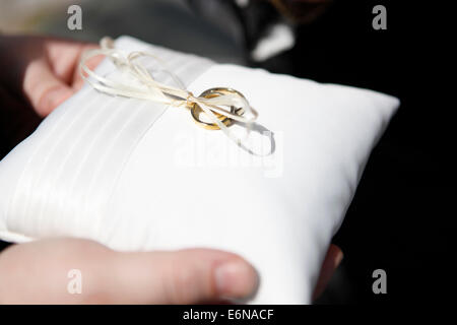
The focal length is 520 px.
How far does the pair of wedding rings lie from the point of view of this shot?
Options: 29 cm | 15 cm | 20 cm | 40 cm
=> 20 cm
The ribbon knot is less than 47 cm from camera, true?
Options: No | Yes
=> Yes
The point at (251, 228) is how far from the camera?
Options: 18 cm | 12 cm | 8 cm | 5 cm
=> 18 cm
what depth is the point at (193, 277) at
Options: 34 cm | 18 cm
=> 18 cm
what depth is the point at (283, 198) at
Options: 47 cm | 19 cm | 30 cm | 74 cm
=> 19 cm
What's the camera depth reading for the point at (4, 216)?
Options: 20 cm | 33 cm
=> 20 cm
